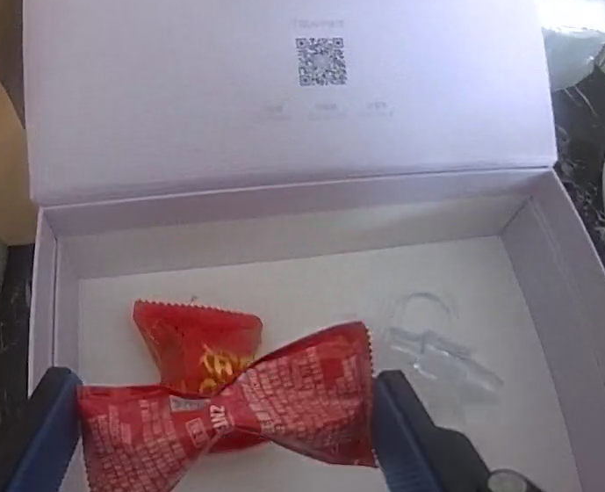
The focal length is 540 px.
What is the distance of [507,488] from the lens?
3.08 inches

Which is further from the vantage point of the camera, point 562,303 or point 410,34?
point 562,303

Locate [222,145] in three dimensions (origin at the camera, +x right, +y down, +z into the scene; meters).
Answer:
(-0.029, -0.037, 0.193)

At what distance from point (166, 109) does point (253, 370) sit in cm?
11.0

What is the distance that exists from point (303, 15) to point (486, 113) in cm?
8.8

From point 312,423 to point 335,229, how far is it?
0.429 ft

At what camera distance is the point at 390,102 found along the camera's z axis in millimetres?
207

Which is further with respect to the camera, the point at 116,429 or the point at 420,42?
the point at 420,42

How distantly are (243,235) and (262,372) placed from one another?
0.368 ft

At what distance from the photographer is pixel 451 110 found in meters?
0.21

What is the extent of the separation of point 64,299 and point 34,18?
111mm

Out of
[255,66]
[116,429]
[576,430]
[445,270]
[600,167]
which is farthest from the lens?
[600,167]

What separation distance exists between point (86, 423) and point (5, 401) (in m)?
0.12

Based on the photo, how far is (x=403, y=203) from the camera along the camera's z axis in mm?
229

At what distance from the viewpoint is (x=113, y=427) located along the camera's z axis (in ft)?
0.34

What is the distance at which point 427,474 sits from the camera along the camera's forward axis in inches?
3.35

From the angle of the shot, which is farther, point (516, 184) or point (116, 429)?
point (516, 184)

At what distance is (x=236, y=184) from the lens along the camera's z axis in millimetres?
197

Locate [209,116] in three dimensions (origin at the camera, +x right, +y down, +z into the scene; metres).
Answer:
(-0.033, -0.047, 0.191)

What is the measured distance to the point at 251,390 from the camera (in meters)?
0.11

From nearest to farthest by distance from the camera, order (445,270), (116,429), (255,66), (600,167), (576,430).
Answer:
(116,429)
(255,66)
(576,430)
(445,270)
(600,167)

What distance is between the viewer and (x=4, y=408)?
0.636ft

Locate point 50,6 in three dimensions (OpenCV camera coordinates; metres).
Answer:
(-0.092, -0.090, 0.171)
